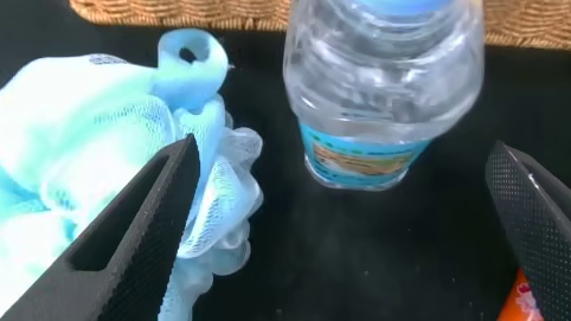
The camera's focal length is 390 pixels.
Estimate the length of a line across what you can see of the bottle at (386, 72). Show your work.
Physical size ≈ 6.0 cm
Endpoints: (283, 72), (483, 72)
Apparent size = 483 - 283 = 200 px
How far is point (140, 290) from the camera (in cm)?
8.5
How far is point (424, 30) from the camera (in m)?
0.092
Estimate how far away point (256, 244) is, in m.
0.220
